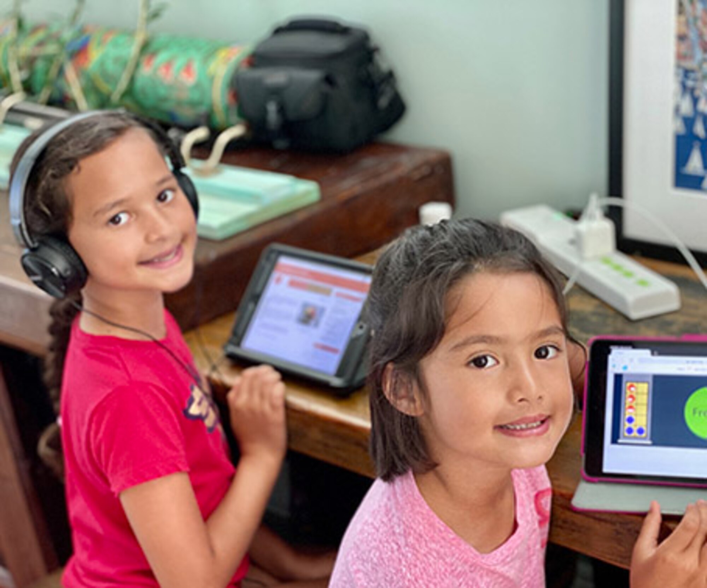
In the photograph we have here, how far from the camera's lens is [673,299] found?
4.67 feet

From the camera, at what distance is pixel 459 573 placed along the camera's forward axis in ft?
3.42

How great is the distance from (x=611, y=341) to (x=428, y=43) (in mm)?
928

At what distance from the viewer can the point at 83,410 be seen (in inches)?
48.7

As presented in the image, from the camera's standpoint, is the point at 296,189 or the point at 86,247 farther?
the point at 296,189

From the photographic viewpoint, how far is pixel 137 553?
1312mm

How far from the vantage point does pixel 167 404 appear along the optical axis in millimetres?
1249

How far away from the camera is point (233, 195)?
1707 mm

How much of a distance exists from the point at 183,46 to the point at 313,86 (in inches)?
17.0

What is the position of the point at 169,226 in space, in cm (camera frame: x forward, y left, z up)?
(130, 23, 8)

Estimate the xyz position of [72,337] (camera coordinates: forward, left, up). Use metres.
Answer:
(1.35, 0.36, -0.06)

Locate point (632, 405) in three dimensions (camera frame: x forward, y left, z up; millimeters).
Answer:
(1101, -292, -117)

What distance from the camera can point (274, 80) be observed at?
1846mm

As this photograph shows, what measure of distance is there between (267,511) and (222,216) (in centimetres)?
56

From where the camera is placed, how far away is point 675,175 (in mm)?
1531

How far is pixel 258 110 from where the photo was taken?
6.21 feet

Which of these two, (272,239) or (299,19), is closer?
(272,239)

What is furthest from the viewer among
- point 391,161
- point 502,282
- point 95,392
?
point 391,161

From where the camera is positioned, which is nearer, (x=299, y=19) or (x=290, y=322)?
(x=290, y=322)

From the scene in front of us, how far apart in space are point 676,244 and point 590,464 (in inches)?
22.3

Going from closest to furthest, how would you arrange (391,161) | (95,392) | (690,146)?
(95,392), (690,146), (391,161)

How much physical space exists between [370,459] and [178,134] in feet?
1.94

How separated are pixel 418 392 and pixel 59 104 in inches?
64.7
